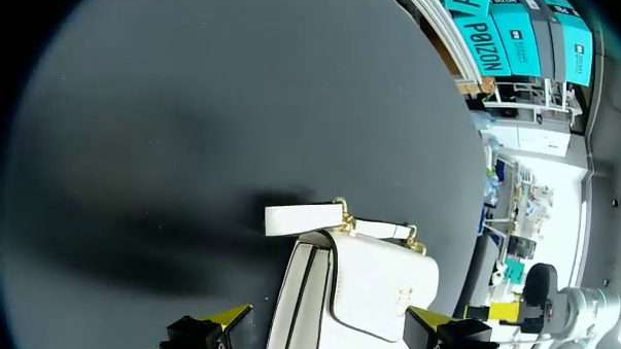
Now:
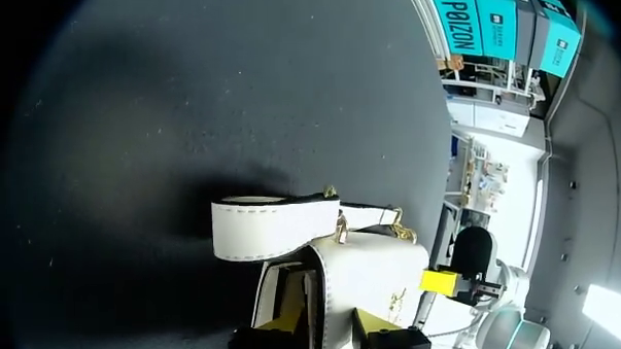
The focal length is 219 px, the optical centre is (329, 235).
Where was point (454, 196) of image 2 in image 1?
[502, 223]
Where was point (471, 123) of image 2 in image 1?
[515, 145]
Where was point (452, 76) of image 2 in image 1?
[494, 98]
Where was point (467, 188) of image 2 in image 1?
[514, 215]
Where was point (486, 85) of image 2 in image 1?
[527, 105]
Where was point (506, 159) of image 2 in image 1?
[551, 181]
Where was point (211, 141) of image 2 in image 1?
[261, 169]
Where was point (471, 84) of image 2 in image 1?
[512, 105]
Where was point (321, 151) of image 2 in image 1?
[340, 177]
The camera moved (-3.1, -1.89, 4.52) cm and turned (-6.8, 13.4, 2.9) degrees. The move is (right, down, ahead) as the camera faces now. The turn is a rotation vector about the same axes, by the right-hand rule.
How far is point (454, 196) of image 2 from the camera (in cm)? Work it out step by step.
In image 1: (502, 223)
Lens distortion: too large to triangulate
Estimated depth ≈ 397.6 cm
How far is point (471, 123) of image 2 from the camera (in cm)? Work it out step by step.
In image 1: (515, 145)
Lens distortion: too large to triangulate
Estimated depth ≈ 304.9 cm
